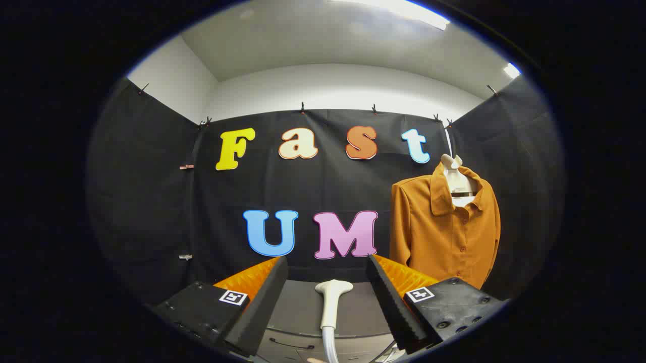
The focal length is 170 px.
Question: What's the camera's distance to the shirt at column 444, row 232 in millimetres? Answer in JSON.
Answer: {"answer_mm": 349}

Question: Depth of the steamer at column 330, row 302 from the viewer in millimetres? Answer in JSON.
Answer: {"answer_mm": 340}

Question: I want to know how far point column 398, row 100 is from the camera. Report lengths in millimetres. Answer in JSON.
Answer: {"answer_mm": 1111}

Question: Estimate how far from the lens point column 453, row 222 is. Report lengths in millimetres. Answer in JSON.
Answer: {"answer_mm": 348}

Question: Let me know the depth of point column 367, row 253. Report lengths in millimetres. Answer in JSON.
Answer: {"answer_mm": 864}

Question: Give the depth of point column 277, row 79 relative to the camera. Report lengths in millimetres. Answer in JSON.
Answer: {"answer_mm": 1154}

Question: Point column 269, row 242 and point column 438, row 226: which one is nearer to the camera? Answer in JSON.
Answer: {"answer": "point column 438, row 226"}

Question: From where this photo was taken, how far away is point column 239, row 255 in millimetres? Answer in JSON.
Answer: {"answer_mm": 847}

